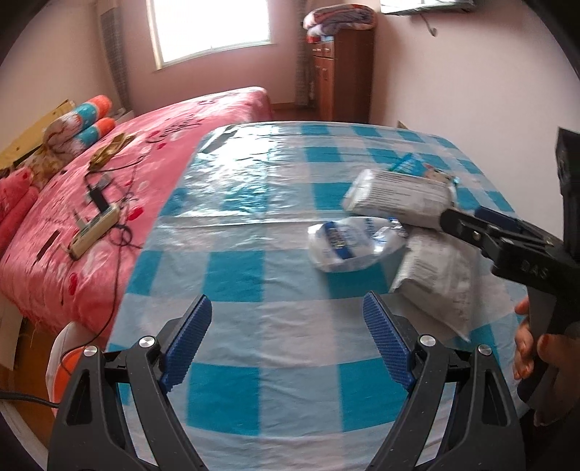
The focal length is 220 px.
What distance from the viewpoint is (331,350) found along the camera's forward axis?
0.492ft

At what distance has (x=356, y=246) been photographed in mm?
188

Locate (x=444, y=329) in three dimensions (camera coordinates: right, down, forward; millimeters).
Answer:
(139, 82, 148)

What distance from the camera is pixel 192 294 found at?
184 mm

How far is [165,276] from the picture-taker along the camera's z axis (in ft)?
0.643

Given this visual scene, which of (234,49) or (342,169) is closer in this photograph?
(342,169)

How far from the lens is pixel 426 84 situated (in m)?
0.697

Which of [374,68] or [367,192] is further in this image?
[374,68]

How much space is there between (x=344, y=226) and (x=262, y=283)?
9.1cm

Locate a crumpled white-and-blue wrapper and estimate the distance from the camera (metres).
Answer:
[348, 243], 0.190 metres

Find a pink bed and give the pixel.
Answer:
[91,203]

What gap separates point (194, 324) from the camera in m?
0.090

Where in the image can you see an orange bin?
(62, 370)

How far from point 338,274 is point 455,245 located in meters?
0.134

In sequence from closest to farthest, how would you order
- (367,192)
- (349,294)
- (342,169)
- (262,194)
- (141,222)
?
1. (349,294)
2. (367,192)
3. (262,194)
4. (342,169)
5. (141,222)

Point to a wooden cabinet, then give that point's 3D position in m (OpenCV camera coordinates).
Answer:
(341, 73), at (0.375, -1.142, 1.208)

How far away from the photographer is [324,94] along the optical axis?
155.5 cm

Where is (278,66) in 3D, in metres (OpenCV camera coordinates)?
(-0.099, -1.912, 1.952)

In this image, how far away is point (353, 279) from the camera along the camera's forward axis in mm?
191

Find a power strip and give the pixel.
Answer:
(94,228)

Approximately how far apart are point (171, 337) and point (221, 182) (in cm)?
25.7

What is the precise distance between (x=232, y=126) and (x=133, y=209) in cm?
31.5

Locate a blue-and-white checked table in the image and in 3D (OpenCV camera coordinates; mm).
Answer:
[254, 275], at (-30, 35, 197)
